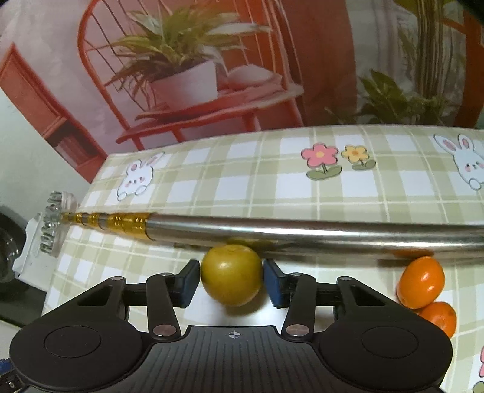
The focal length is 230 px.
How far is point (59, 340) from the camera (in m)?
0.04
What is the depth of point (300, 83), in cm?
37.3
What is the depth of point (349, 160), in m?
0.21
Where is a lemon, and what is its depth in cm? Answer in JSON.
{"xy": [230, 269], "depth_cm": 14.1}
